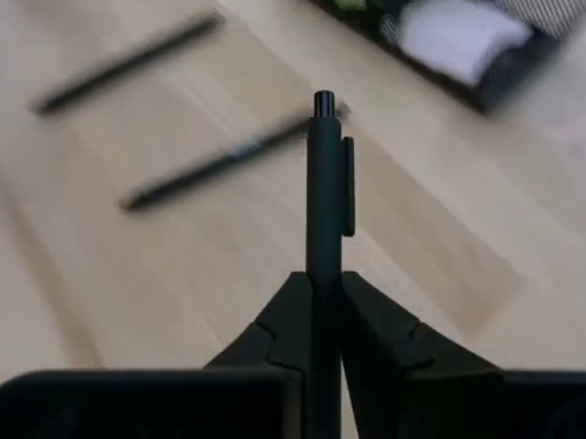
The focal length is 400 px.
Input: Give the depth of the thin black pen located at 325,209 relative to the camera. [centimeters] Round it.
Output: 11
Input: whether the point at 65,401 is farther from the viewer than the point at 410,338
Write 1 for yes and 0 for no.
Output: 0
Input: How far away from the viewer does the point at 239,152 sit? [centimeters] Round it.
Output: 23
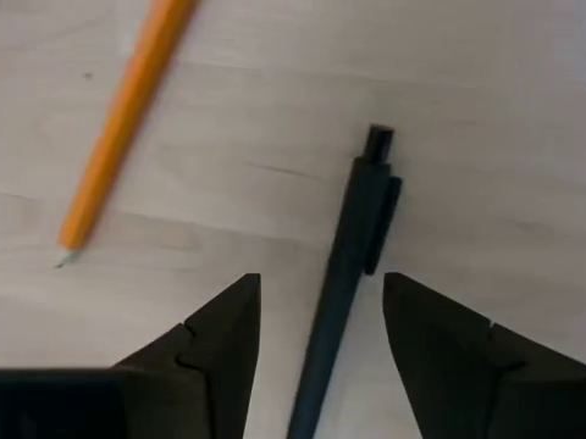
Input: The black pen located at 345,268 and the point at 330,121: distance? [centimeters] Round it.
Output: 4
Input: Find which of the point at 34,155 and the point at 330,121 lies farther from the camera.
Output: point at 34,155
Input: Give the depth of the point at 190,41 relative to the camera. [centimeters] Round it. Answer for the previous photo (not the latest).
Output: 28
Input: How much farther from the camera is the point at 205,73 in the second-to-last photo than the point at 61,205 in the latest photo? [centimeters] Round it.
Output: 13
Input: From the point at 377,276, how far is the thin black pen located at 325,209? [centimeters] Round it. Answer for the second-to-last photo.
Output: 10
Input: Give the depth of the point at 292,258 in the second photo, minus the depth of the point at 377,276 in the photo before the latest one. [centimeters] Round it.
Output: -8
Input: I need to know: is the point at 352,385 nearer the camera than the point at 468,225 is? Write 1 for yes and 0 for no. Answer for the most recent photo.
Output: 0
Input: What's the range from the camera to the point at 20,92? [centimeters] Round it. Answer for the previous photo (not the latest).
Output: 24
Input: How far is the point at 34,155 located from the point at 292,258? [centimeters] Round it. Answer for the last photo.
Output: 9
